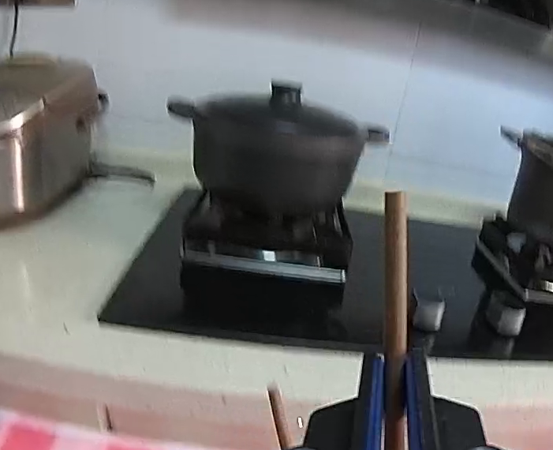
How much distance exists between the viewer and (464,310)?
570 mm

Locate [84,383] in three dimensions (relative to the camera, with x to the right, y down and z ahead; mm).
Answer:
(-181, 136, 402)

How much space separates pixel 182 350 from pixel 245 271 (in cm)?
17.7

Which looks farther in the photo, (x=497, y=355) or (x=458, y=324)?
(x=458, y=324)

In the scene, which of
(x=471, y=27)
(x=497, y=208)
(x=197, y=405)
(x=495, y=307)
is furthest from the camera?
(x=497, y=208)

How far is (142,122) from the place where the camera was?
3.049 ft

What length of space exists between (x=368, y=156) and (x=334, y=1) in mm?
310

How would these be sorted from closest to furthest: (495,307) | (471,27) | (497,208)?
(495,307)
(471,27)
(497,208)

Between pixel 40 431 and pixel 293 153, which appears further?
pixel 293 153

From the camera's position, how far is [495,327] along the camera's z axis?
0.52 meters

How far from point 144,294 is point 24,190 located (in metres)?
0.27

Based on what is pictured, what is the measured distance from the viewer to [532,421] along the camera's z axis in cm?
40.9

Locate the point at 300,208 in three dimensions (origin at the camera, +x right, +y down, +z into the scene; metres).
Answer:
(0.029, -0.021, 0.608)

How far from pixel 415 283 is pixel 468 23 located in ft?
1.73

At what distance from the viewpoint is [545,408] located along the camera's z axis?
40.5 centimetres

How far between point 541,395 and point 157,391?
37.3cm

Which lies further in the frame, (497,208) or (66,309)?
(497,208)

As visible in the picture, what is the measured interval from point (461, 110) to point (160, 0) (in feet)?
2.07

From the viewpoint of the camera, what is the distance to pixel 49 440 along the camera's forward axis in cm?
42.1

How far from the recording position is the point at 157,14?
2.808 ft

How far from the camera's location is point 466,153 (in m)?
0.93

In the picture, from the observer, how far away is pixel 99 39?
872mm

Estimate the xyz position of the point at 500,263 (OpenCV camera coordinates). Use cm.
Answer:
(34.3, 5.8, 69.4)
